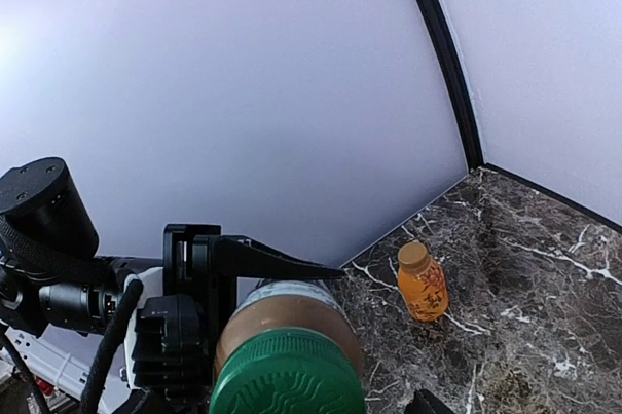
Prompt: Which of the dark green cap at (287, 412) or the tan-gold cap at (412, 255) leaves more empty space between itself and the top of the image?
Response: the dark green cap

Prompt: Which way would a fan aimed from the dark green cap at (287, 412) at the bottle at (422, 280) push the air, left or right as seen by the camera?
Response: right

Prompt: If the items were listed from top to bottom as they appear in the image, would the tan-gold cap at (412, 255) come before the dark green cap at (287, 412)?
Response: yes

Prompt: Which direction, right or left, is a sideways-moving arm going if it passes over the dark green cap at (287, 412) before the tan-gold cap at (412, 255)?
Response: right

